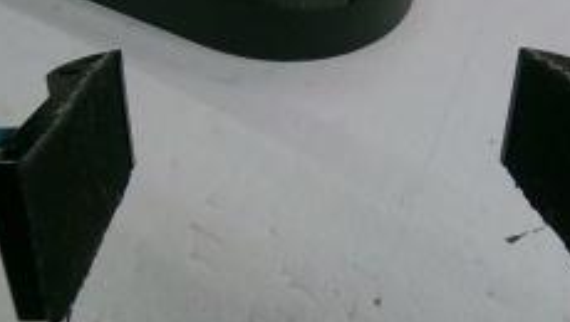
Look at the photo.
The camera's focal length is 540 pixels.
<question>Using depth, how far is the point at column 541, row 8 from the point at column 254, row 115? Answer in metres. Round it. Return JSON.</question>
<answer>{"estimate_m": 0.17}</answer>
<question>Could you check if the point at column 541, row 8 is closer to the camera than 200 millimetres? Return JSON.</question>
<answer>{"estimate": false}</answer>
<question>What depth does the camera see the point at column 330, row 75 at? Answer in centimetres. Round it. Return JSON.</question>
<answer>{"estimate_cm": 24}</answer>
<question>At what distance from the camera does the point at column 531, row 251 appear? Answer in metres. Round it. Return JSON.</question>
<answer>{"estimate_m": 0.19}</answer>
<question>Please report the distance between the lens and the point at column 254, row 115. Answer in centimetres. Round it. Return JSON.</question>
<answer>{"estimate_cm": 22}</answer>
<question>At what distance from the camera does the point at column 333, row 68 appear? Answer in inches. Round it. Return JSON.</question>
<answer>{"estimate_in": 9}</answer>
